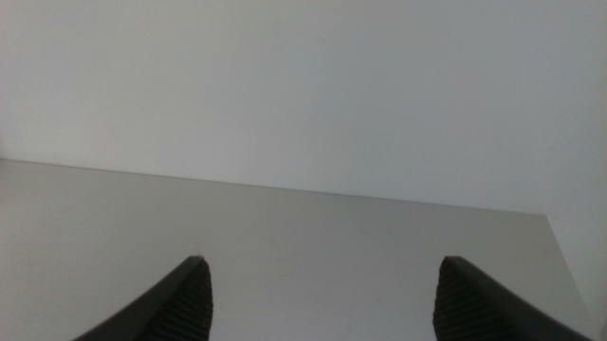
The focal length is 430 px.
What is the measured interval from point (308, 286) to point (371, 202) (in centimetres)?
19.5

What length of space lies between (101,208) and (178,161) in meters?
0.15

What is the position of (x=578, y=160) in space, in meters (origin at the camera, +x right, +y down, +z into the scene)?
(0.383, -0.013, 0.600)

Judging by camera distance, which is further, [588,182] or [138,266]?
[588,182]

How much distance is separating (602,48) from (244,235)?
513 mm

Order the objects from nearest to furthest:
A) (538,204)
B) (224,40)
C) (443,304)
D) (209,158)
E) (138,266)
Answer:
(443,304) → (138,266) → (224,40) → (538,204) → (209,158)

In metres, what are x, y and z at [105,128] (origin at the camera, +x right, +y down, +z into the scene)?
(-0.338, -0.071, 0.738)

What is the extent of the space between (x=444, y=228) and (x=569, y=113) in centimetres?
22.3

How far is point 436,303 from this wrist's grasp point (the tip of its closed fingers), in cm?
3.1

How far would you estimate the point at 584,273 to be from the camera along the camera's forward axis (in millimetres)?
693

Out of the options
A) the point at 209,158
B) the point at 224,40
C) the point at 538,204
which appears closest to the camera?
the point at 224,40

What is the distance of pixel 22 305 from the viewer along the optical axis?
49.5cm

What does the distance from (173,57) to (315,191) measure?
0.979 ft

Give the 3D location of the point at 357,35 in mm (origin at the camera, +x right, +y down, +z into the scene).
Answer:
(71, -177, 568)

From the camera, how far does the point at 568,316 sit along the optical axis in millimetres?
464

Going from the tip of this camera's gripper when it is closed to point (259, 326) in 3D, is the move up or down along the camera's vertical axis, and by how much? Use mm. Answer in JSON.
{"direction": "down", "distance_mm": 139}

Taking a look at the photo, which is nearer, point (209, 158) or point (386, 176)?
point (386, 176)

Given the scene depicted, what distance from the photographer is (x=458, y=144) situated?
0.62 metres

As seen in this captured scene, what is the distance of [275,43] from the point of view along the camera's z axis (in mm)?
595

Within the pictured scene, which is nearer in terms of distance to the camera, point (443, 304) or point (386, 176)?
point (443, 304)

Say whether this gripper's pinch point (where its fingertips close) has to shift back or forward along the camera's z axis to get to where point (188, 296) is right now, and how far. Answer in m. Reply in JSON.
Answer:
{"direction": "back", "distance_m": 0.022}

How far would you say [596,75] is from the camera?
540 millimetres

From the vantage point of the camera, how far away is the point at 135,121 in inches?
28.27

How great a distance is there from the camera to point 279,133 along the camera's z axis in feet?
2.21

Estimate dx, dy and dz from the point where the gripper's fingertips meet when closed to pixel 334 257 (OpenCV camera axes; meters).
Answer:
(0.034, 0.082, 0.440)

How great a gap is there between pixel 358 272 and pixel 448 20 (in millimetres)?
334

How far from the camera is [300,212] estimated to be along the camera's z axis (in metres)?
0.64
